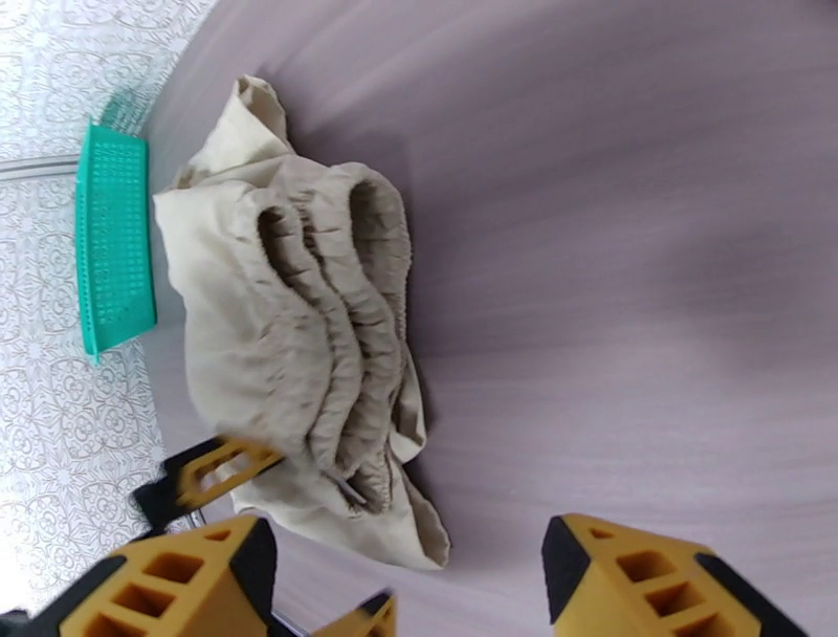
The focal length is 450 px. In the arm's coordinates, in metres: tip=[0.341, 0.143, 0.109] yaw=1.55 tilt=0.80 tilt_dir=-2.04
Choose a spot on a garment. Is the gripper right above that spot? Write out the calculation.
Garment: pixel (303, 325)
Where the gripper would land: (591, 420)
Offset right in the picture: about -0.112 m
Offset up in the picture: about 0.032 m
Picture right, in the arm's axes = (cos(yaw), sin(yaw)) = (cos(1.55), sin(1.55)) = (0.021, 1.000)
Picture up, in the arm's axes = (-sin(yaw), cos(yaw)) = (-1.000, 0.021)
Move = offset right * picture right + offset up * picture up = -0.112 * (0.021, 1.000) + 0.032 * (-1.000, 0.021) = (-0.034, -0.111) m
Goal = tip + move = (0.341, 0.143) + (-0.034, -0.111) = (0.307, 0.032) m
Length of the move = sqrt((-0.034)^2 + (-0.111)^2) = 0.116 m
Lined up (within 0.02 m)? 0.116 >= 0.02, so no
